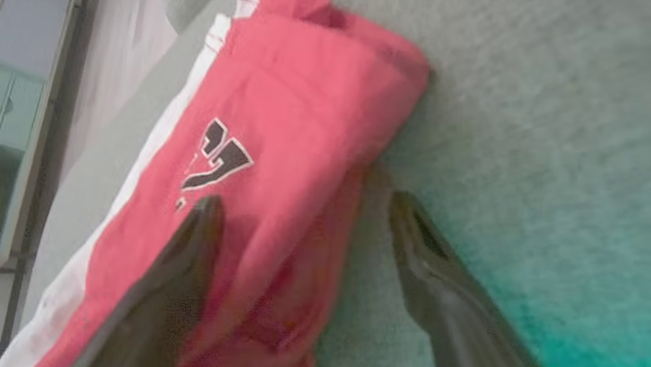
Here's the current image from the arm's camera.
distance from camera to the spot at (554, 18) (millimeters)	93
distance from camera to the spot at (1, 161) (millimeters)	1894
distance from camera to the spot at (564, 231) (millimeters)	82
distance from camera to the spot at (618, 139) (millimeters)	79
distance from camera to the spot at (99, 187) (millimeters)	326
distance from camera to the spot at (438, 150) (millimeters)	105
the spot at (471, 49) depth (millimeters)	106
